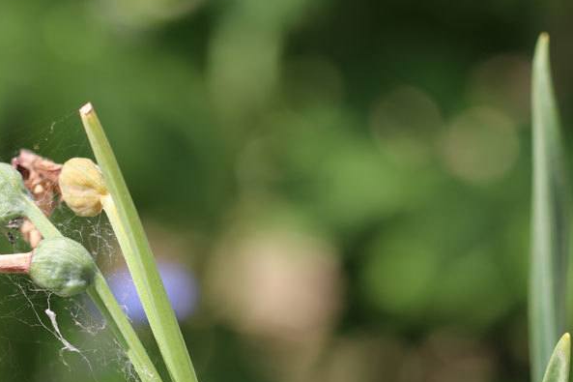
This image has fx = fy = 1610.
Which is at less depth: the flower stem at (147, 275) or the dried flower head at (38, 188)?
The flower stem.
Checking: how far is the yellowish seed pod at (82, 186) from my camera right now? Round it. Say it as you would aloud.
Nine inches.
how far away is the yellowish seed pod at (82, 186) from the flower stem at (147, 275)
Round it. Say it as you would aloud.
One inch.
